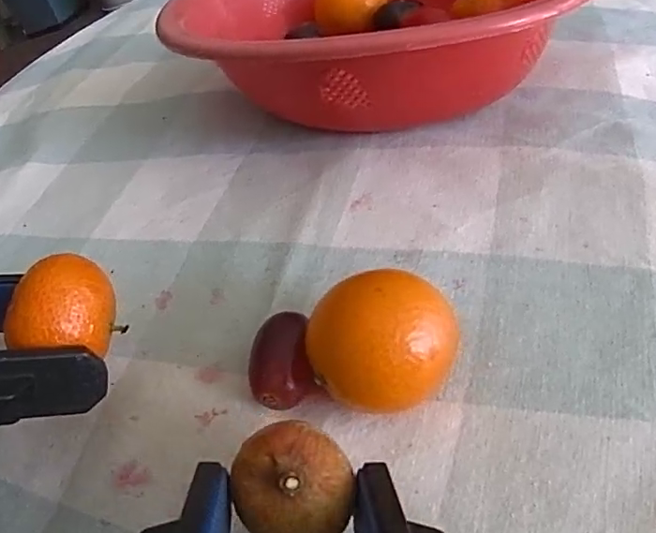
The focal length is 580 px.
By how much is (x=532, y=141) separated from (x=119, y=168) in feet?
0.614

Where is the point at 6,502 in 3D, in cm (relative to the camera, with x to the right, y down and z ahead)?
(-10.0, 7.2, 14.7)

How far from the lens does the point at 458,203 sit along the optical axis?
0.643 feet

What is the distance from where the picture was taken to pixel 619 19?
278 mm

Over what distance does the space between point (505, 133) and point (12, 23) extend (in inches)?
118.71

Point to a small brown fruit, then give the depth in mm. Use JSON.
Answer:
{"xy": [292, 486], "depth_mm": 103}

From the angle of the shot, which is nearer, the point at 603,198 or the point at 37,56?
the point at 603,198

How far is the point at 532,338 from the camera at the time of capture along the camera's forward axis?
153mm

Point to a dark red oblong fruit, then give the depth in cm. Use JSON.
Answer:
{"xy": [278, 360], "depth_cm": 14.9}

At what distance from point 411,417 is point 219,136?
0.171 meters

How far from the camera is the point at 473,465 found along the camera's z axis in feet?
0.432

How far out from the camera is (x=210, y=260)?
0.203 meters

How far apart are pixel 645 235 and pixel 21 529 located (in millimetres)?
217

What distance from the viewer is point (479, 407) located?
0.142 meters

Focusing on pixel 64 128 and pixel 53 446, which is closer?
pixel 53 446

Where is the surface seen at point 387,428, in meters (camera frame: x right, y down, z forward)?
(0.016, 0.042, 0.144)

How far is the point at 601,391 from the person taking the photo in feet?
0.449

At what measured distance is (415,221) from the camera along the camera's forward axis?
7.64 inches

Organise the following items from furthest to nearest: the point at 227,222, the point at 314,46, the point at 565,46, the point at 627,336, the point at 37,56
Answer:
the point at 37,56 → the point at 565,46 → the point at 227,222 → the point at 314,46 → the point at 627,336
